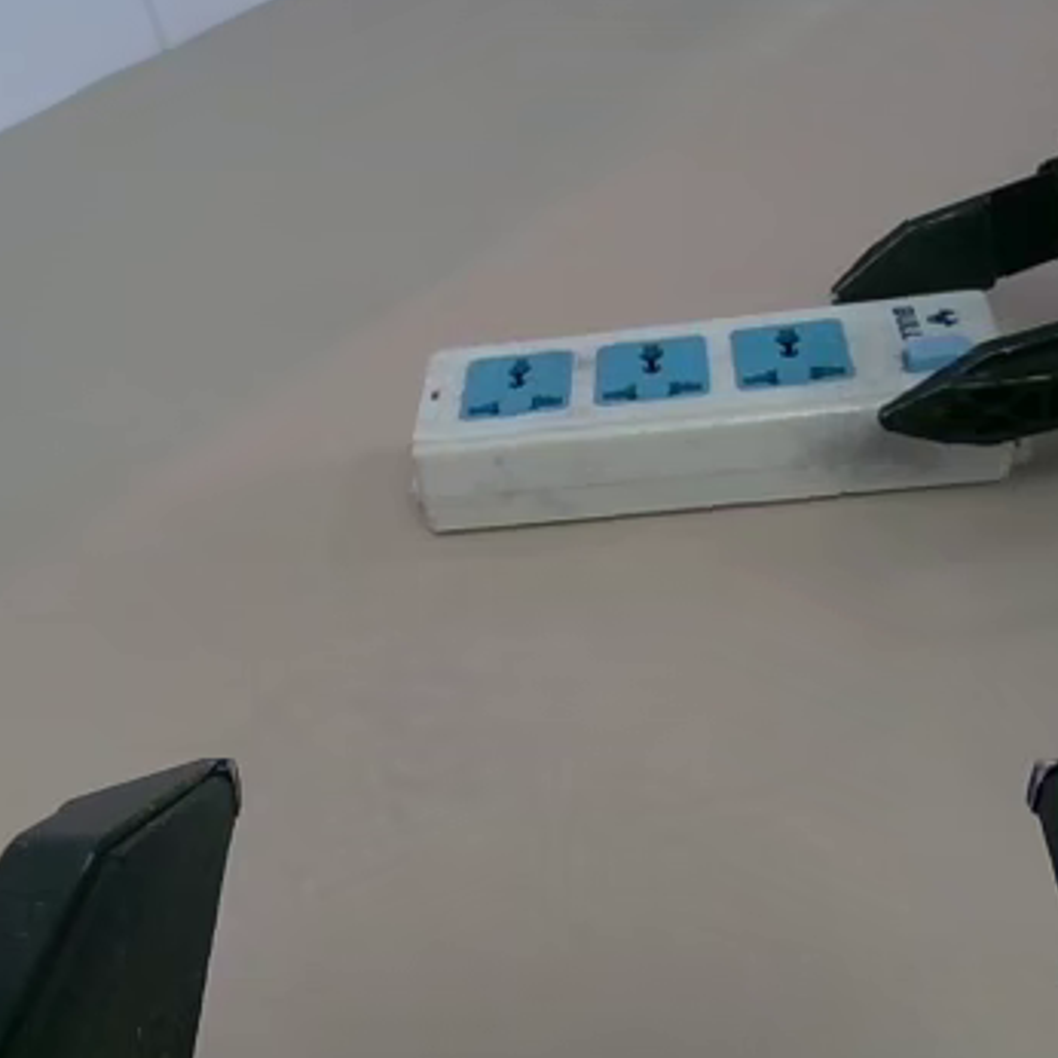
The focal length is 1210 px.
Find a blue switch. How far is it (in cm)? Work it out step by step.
Pixel: (784, 356)
Endpoints: (734, 361), (850, 348)
Apparent size = √((850 − 734)² + (361 − 348)²) = 117 px
True size ≈ 3.3 cm
Depth = focal length × true size ÷ apparent size = 1210 × 3.3 ÷ 117 = 34.1 cm
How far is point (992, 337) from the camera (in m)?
0.336
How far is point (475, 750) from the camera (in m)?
0.317
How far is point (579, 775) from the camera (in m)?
0.305
